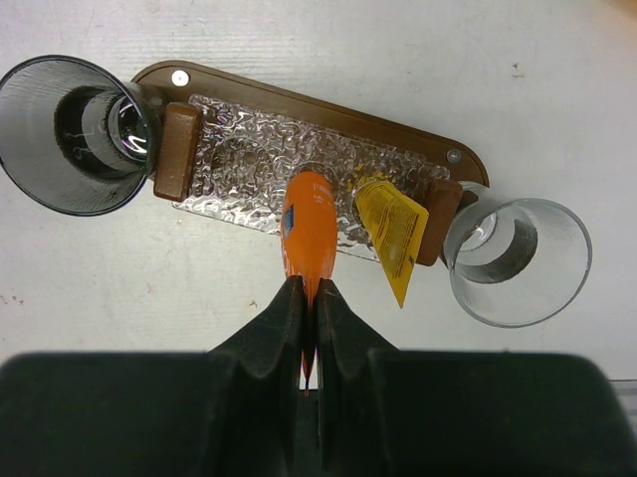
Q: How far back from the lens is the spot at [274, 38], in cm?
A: about 31.1 centimeters
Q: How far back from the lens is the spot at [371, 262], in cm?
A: about 37.7 centimeters
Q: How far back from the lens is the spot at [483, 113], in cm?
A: about 33.2 centimeters
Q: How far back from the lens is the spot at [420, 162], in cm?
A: about 25.2 centimeters
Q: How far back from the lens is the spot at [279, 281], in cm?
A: about 38.3 centimeters
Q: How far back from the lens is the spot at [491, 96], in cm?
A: about 32.8 centimeters
